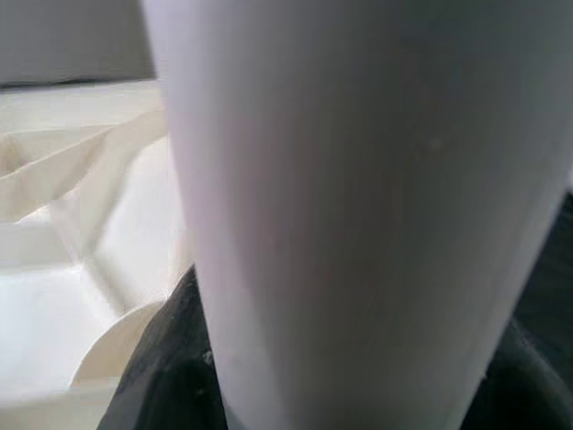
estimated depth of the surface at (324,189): 5 centimetres.
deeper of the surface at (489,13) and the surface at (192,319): The surface at (192,319).
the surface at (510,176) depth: 5 centimetres.
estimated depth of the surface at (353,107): 4 centimetres.
